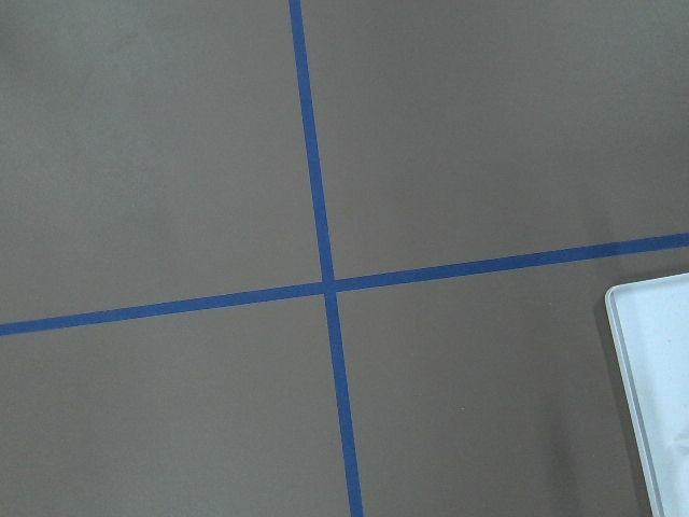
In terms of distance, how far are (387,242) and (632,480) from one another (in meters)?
0.252

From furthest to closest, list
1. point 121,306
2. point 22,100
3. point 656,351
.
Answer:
point 22,100 > point 121,306 > point 656,351

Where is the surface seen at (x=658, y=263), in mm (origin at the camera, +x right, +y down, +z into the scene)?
(236, 1, 376)

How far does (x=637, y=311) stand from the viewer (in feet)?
1.224

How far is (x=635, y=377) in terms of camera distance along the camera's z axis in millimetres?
369

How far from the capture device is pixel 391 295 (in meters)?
0.399

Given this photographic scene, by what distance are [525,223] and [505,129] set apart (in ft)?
0.253

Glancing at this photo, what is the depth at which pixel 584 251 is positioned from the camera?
0.384 metres

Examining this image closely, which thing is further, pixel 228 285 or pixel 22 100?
pixel 22 100

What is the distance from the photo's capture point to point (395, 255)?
1.317 feet

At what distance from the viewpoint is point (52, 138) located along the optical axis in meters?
0.449

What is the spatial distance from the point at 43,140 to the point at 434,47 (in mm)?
354

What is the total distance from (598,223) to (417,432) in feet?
0.697

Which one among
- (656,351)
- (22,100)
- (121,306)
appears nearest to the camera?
(656,351)

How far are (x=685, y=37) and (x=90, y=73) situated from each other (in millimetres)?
499

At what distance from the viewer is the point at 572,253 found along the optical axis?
0.385 metres

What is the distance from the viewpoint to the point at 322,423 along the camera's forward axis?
396mm

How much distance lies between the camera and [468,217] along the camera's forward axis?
39.7cm

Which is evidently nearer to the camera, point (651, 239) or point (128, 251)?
point (651, 239)

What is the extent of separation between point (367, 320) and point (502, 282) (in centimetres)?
10.9

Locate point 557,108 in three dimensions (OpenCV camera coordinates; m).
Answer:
(0.168, -0.121, 0.396)

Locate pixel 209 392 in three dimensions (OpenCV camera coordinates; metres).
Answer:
(-0.111, 0.107, 0.410)
